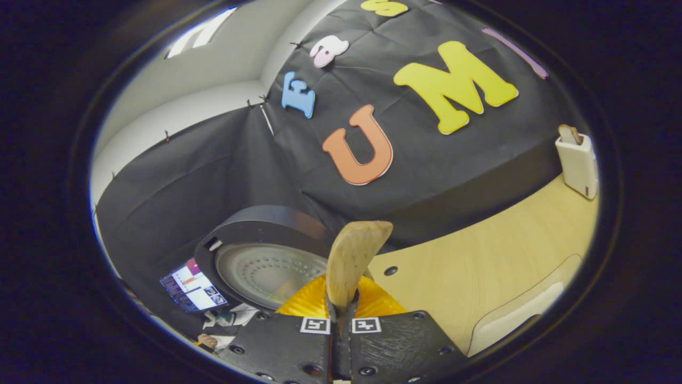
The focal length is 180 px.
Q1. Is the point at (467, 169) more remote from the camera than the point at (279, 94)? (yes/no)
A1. no

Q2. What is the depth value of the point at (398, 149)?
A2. It's about 59.7 centimeters away.

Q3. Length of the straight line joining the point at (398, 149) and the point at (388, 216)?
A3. I get 32.8 centimeters.

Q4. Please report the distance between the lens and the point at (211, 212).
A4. 87.1 centimeters from the camera.

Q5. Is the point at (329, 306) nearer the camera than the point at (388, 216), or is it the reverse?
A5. The point at (329, 306) is the nearer one.

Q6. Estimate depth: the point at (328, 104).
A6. 69.5 centimeters.

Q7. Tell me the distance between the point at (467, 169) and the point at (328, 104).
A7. Straight line: 67.0 centimeters.

